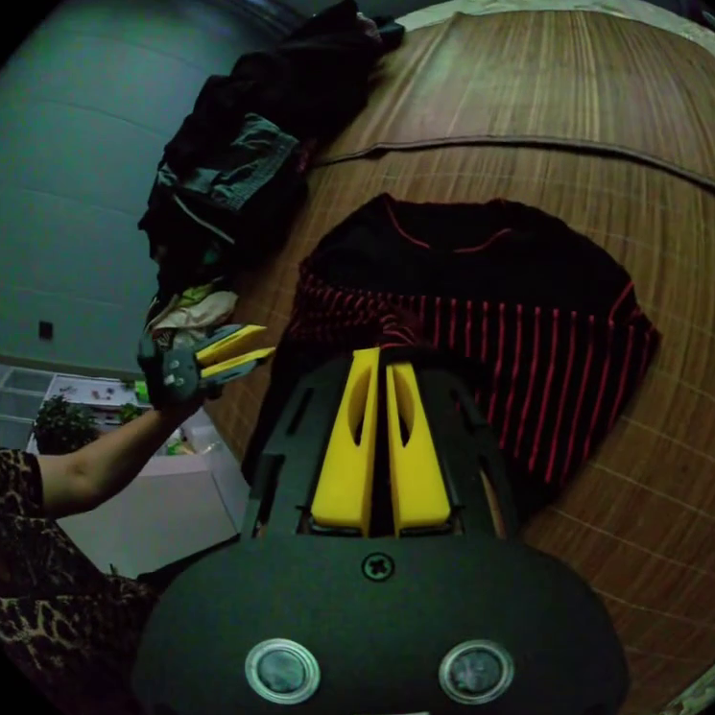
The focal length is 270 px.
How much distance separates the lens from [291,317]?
1.970 feet

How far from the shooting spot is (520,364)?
292 mm

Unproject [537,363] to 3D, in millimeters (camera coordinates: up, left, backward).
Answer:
(-6, -217, -276)

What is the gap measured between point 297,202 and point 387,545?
2.581 ft

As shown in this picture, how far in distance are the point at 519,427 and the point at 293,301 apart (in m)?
0.533

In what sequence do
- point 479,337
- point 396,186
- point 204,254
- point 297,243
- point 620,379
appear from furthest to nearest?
1. point 204,254
2. point 297,243
3. point 396,186
4. point 479,337
5. point 620,379

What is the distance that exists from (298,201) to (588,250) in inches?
26.86

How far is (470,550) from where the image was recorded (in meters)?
0.044

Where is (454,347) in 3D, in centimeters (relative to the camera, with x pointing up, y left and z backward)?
(1.4, -13.4, -35.5)

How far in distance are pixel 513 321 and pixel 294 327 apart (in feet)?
1.433

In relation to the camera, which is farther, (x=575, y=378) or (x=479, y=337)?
(x=479, y=337)

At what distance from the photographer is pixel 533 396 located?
275 mm

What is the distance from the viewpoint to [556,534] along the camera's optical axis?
23.0 cm

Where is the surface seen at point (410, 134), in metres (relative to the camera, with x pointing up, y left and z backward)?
(0.478, -0.100, -0.452)

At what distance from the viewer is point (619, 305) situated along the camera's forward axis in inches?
8.28

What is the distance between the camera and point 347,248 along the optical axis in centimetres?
50.3

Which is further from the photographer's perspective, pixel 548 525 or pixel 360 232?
pixel 360 232

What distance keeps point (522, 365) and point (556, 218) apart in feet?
0.690

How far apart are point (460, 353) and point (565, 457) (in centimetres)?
19.3

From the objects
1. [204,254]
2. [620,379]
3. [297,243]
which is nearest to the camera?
[620,379]

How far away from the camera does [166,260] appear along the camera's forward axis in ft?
2.823

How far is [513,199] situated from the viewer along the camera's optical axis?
0.317 metres

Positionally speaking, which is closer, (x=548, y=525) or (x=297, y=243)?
(x=548, y=525)
